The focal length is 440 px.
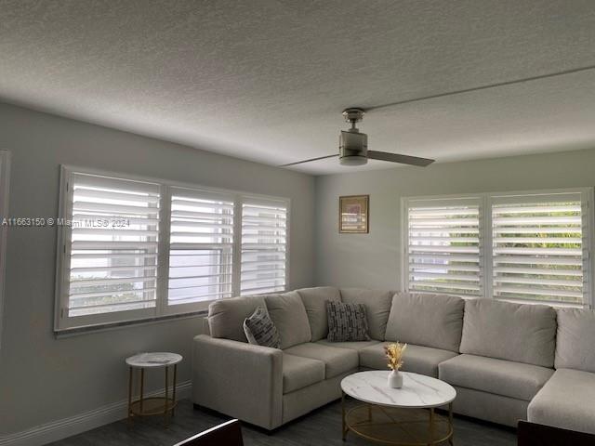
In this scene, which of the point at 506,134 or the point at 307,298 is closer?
the point at 506,134

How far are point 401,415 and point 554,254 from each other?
217 centimetres

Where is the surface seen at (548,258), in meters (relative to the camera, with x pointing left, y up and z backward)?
(-2.46, -0.35, -4.32)

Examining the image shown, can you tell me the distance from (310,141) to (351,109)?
105 centimetres

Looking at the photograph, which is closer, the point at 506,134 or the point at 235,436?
the point at 235,436

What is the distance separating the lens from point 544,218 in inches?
172

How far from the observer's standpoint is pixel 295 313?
4.50 m

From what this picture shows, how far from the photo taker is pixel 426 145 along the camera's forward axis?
4.12 m

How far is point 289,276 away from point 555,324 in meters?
2.92

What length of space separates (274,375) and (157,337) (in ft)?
4.03

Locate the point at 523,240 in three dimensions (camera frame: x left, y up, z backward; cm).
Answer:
(-229, -17, -445)

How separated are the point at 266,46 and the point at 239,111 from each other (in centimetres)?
107

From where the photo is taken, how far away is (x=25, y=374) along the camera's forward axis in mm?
3131

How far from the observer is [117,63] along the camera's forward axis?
7.61 feet

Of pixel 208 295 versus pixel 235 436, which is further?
pixel 208 295

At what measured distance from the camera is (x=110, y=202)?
11.8 ft

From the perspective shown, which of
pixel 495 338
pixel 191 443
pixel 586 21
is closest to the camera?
pixel 191 443

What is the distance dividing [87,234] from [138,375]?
1313 mm

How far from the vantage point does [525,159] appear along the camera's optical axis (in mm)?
4531

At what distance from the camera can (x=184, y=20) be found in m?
1.86

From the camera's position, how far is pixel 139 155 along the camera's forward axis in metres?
3.88

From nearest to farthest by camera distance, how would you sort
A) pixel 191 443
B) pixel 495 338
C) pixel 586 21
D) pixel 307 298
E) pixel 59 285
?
pixel 191 443, pixel 586 21, pixel 59 285, pixel 495 338, pixel 307 298

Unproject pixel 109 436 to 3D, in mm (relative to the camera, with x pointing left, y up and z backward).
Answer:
(1432, -1623, -3352)
